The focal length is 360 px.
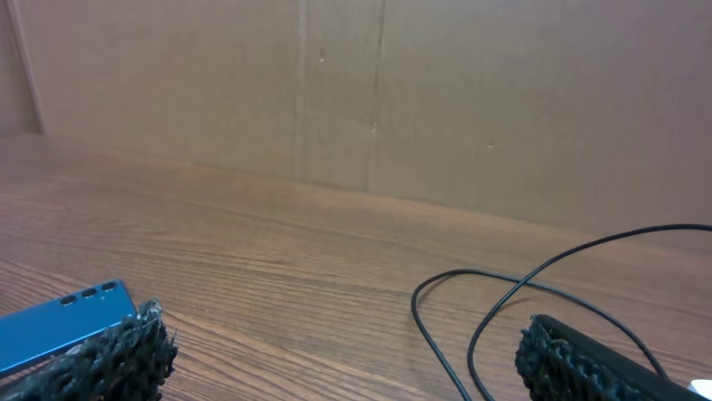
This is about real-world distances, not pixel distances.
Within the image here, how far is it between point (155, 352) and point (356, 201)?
538 mm

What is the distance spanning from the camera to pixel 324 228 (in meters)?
0.53

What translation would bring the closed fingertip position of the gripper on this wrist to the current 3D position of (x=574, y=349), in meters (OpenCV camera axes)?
(0.048, -0.003, -0.018)

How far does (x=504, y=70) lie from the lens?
0.53 metres

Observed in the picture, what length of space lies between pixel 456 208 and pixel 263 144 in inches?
14.86

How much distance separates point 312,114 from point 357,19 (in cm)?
17.2

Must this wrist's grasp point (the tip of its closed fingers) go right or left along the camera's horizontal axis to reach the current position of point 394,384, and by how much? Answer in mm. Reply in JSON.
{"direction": "right", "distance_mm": 34}

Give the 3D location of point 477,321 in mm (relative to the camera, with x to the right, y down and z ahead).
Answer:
(127, 125, 366)

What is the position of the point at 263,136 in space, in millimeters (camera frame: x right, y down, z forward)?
(-171, -119, 687)

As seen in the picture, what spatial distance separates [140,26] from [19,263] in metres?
0.49

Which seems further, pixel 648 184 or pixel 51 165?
pixel 51 165

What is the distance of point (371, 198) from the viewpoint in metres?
0.63

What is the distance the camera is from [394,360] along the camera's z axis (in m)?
0.32

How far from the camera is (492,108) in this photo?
548 millimetres

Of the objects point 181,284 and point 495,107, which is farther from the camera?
point 495,107

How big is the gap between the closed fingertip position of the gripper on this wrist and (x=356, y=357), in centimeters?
24.8

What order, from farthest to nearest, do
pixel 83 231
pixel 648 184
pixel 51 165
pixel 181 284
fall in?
pixel 51 165
pixel 648 184
pixel 83 231
pixel 181 284

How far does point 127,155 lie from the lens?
774 millimetres

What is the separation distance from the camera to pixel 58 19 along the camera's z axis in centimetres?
74.2

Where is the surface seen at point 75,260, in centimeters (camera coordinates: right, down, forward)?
(-33.2, 7.3, 42.7)

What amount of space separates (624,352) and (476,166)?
1.054 feet

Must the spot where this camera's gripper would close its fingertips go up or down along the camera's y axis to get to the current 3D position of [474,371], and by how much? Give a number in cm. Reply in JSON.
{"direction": "down", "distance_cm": 11.3}

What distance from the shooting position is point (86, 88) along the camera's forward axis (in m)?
0.78

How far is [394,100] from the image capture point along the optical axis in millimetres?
590

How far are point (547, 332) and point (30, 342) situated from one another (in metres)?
0.40

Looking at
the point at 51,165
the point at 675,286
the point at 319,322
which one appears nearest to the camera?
the point at 319,322

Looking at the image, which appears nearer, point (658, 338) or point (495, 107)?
point (658, 338)
